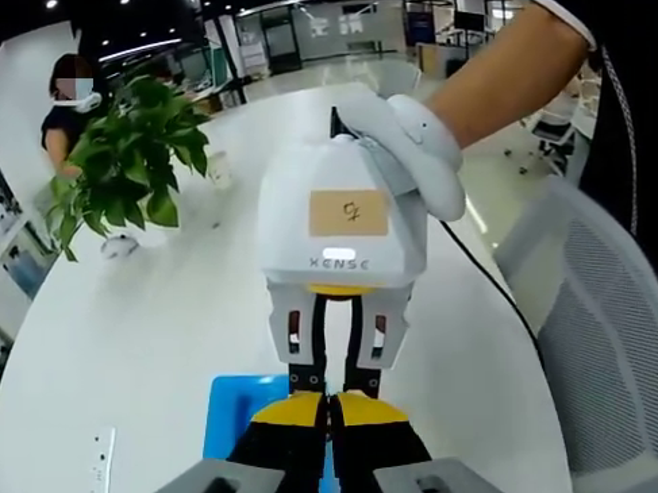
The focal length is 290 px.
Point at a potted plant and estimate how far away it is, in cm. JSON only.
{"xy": [124, 154], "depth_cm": 33.8}
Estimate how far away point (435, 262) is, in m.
0.40
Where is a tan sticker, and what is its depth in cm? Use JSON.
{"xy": [356, 212], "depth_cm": 9.2}
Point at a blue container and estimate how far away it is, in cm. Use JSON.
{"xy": [238, 397], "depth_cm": 29.2}
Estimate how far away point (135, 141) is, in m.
0.34
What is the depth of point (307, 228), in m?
0.09
